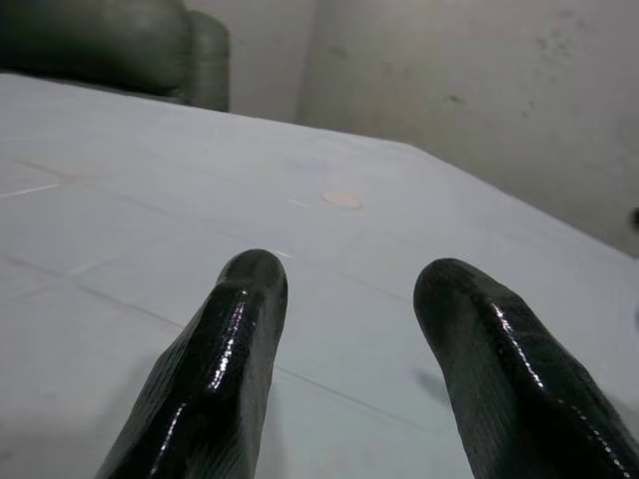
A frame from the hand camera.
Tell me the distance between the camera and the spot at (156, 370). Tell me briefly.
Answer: Roughly 2.5 in.
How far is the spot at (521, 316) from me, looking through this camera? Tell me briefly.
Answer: The camera is 2.8 in from the spot at (521, 316).
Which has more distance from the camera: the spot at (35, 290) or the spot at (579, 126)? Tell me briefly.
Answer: The spot at (579, 126) is further away.
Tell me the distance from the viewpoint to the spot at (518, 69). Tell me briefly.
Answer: Roughly 33.8 in from the viewpoint.
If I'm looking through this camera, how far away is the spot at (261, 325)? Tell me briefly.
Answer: Estimated at 2.9 in.
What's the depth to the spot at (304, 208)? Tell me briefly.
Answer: 16.0 in or so.
